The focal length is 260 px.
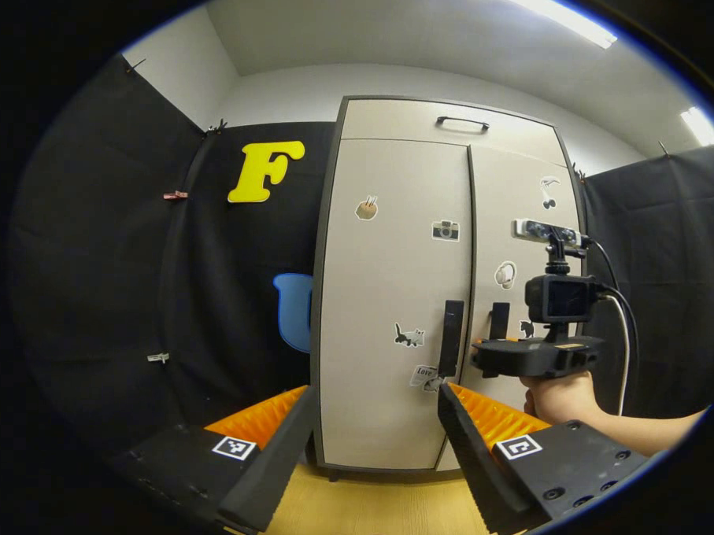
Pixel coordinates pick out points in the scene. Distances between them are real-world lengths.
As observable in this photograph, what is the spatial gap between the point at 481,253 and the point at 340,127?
1.344 ft

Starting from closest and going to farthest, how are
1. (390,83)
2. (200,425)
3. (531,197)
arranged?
(531,197)
(200,425)
(390,83)

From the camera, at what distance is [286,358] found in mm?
857

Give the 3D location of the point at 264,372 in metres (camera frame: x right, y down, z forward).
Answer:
(-0.365, 0.457, 0.854)

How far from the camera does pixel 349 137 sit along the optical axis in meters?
0.458

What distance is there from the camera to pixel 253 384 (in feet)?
2.792

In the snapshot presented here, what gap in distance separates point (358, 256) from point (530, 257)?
324 millimetres

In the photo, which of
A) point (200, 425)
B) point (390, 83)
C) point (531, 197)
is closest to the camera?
point (531, 197)

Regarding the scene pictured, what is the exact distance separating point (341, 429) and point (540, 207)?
659mm

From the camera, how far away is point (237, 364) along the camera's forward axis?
851mm

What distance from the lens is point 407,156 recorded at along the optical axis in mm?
439

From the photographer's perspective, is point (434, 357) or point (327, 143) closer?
point (434, 357)

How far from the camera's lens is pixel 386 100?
18.30 inches

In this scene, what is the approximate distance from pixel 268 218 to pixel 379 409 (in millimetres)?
787

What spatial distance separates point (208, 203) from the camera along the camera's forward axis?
860 millimetres

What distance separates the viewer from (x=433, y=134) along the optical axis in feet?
1.442

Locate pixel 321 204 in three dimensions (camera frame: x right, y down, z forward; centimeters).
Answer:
(-6.6, -12.9, 44.2)

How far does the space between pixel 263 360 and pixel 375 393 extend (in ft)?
1.993

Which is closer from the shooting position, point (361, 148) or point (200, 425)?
point (361, 148)

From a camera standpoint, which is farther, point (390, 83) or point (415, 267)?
point (390, 83)

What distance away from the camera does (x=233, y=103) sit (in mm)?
974

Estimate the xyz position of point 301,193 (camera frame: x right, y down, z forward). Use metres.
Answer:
(-0.209, -0.314, 0.888)

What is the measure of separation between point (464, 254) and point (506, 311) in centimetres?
13.4
